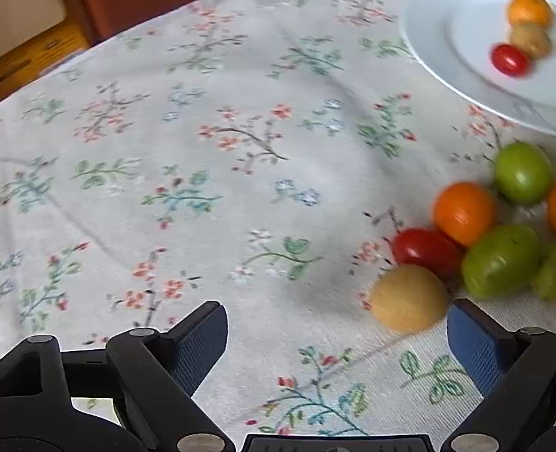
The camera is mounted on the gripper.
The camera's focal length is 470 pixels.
> Estimate how far from the lens pixel 396,366 is. I need it in centimetres. A rough figure will do.
18
> Find the depth of pixel 152,134. I need it in centimetres. A rough figure will do.
28
> What distance separates pixel 49,155 from the camera? I need it in centimetres. A rough figure will do.
28
> If I drew a straight line from pixel 396,366 to pixel 325,336, how long would it be? I need it in centimetres. A rough figure will do.
3
